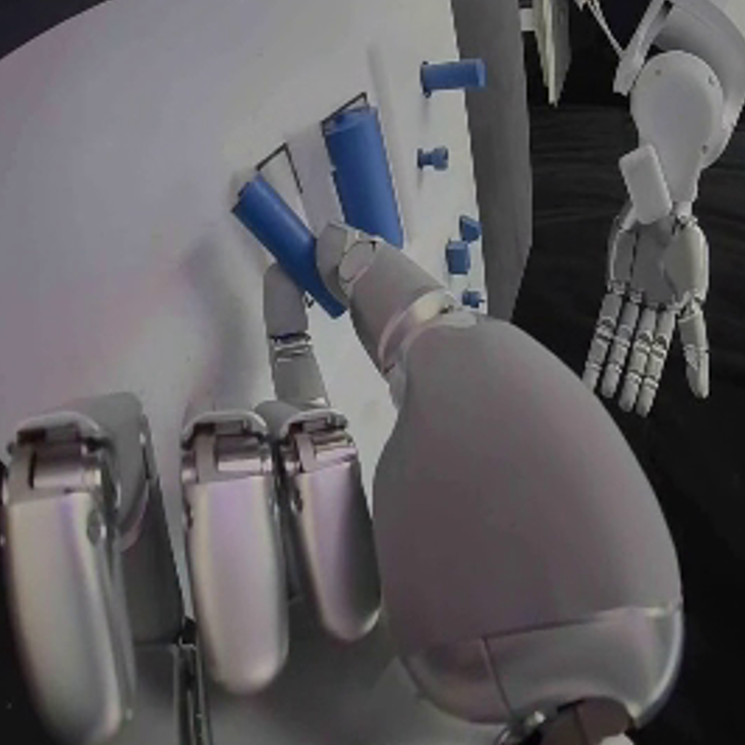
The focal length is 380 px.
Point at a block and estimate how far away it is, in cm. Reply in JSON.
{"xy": [359, 161], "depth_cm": 15.5}
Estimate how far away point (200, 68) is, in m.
0.111
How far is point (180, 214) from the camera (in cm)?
11.6
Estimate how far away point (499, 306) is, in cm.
55.2
